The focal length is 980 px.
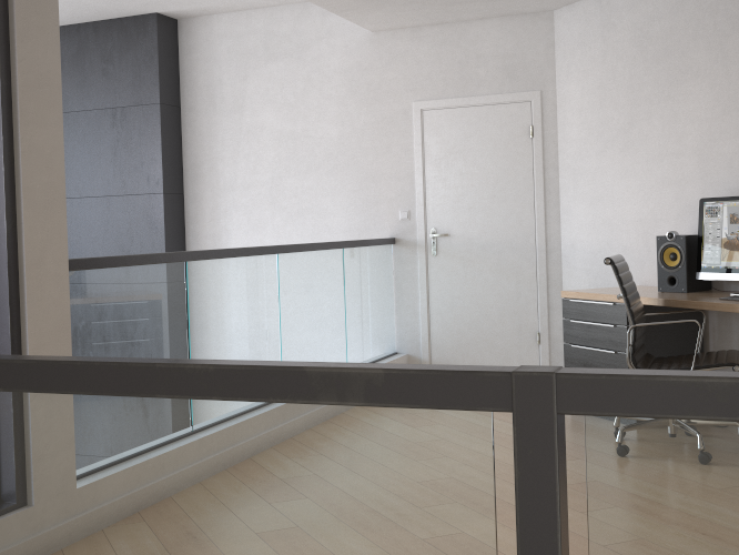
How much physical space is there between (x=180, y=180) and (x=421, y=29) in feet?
7.82

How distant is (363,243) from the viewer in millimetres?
6984

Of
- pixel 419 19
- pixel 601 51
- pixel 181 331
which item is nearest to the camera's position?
pixel 181 331

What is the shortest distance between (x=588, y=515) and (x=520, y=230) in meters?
6.14

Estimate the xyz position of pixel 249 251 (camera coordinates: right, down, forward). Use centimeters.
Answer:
(-66, -14, 537)

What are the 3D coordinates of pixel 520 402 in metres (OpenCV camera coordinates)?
(0.18, 0.15, 1.21)

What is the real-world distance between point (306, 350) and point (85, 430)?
4651 mm

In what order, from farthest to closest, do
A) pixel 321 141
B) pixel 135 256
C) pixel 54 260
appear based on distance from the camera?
pixel 321 141, pixel 135 256, pixel 54 260

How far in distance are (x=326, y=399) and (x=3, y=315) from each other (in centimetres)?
260

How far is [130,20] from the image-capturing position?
315 inches

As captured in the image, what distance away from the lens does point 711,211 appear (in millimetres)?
5571

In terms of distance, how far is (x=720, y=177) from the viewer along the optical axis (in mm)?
5714

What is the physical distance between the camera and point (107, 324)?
165 inches

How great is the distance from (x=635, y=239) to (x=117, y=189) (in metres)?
4.22

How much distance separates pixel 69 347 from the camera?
3818 millimetres

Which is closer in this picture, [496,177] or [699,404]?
[699,404]

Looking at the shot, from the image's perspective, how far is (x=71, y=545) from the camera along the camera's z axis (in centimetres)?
149

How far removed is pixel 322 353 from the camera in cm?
634

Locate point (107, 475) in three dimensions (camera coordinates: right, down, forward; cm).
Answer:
(-39, 29, 146)

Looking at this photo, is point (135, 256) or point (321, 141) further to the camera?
point (321, 141)

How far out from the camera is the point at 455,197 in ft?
24.4

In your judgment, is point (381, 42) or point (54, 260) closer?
point (54, 260)

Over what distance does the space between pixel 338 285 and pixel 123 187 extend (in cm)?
250
